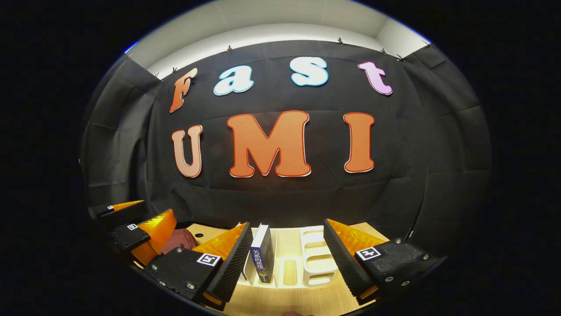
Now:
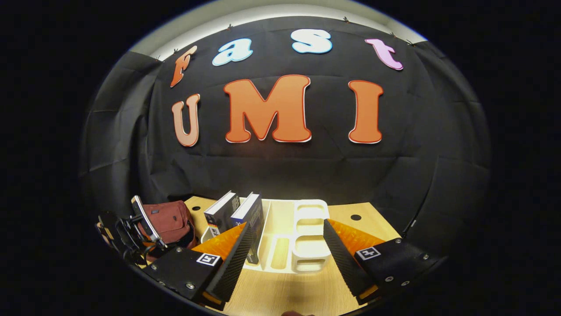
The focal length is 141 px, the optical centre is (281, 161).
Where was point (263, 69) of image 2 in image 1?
[264, 103]
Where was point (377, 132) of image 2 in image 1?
[370, 161]
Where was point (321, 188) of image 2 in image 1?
[322, 216]
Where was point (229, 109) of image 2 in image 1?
[233, 144]
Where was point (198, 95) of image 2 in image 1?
[200, 126]
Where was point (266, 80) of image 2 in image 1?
[267, 115]
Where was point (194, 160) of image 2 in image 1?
[196, 191]
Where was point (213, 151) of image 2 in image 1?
[216, 184]
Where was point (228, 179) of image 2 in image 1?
[231, 211]
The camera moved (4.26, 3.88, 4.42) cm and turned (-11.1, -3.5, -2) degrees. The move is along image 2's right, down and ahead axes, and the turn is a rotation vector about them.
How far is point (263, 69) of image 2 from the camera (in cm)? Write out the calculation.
Same point in image 1: (264, 103)
Lens distortion: too large to triangulate
Depth ≈ 44.4 cm
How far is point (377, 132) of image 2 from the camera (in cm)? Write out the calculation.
Same point in image 1: (370, 161)
Lens distortion: too large to triangulate
Depth ≈ 44.5 cm
